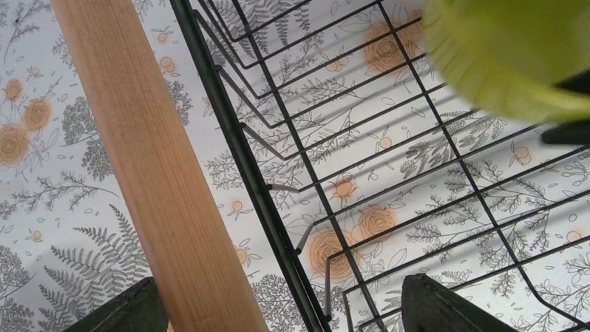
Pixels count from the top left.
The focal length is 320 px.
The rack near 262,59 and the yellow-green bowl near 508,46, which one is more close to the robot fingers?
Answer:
The yellow-green bowl
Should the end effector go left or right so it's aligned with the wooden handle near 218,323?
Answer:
Left
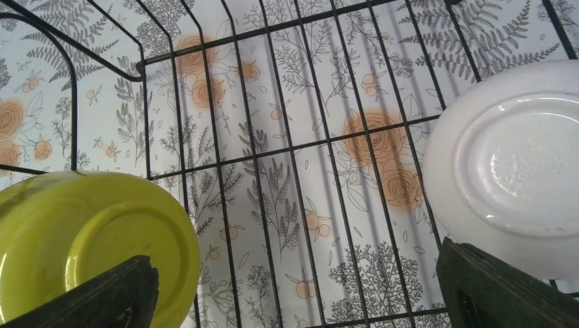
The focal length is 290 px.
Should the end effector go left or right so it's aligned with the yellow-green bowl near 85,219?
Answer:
Left
